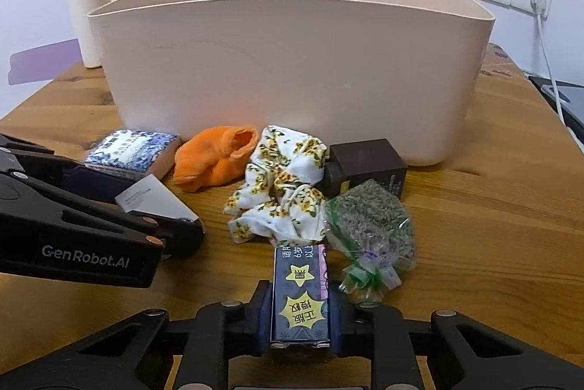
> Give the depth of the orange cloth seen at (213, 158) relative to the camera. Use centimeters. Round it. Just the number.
22
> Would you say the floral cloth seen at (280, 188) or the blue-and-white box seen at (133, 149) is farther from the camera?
blue-and-white box
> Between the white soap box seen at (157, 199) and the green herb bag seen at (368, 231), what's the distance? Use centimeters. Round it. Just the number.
12
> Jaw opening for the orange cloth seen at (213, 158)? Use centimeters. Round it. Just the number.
4
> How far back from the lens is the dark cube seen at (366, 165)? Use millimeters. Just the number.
203
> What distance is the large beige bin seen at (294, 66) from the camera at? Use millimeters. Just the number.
195
